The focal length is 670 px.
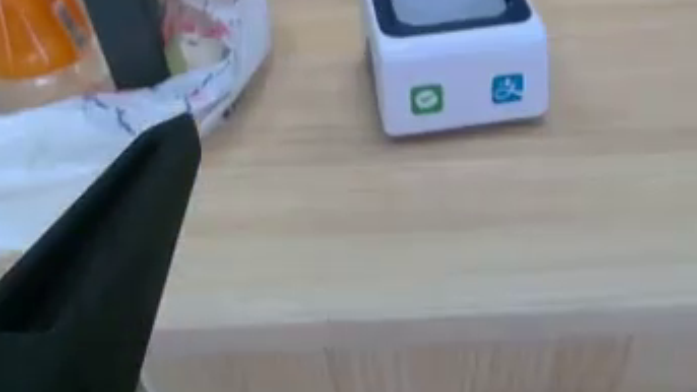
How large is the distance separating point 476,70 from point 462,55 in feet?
0.039

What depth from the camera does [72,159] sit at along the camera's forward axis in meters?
0.356

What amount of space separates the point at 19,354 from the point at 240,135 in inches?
12.80

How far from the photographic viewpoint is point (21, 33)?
41.6cm

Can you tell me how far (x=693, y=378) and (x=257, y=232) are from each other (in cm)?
23.0

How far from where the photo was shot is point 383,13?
367 millimetres

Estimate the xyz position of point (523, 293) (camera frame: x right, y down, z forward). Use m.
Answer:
(0.080, 0.044, 0.298)

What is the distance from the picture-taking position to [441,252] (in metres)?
0.320

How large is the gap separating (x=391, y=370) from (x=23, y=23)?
30.1 cm

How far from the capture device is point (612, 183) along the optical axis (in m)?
0.341

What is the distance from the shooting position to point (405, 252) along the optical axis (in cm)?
32.3

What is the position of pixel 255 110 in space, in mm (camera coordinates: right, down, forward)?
(-56, -52, 412)

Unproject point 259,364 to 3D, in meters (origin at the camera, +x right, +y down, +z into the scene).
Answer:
(-0.040, 0.077, 0.315)

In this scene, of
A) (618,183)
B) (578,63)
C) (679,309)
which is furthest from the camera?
(578,63)

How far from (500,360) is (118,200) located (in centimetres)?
24.7

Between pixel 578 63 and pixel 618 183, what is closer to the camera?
pixel 618 183

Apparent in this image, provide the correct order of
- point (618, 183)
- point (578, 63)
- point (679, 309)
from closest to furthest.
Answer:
point (679, 309) → point (618, 183) → point (578, 63)

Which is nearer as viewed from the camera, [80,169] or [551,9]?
[80,169]

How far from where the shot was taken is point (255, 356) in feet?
1.020

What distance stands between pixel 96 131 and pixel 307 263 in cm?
13.9

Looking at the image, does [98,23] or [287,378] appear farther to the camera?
[98,23]

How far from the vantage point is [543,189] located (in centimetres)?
34.2

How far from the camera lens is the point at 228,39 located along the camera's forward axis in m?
0.424
